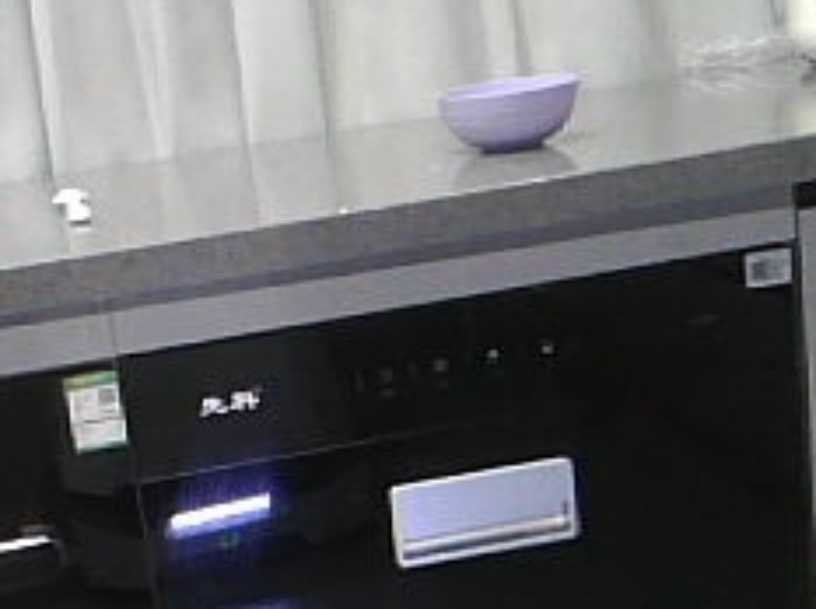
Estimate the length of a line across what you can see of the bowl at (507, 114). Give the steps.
Real size ≈ 11.3 cm
Edge pixels: (447, 120), (573, 108)
Size in the image = √((573 − 447)² + (120 − 108)²) = 127 px
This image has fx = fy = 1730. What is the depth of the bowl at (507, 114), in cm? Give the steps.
Depth = focal length × real size / size in the image = 1730 × 11.3 / 127 = 153.9 cm
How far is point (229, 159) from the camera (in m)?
1.848
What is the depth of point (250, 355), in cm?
142.2
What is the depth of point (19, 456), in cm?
141.5
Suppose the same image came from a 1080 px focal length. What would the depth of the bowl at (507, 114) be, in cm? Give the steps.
Depth = focal length × real size / size in the image = 1080 × 11.3 / 127 = 96.1 cm
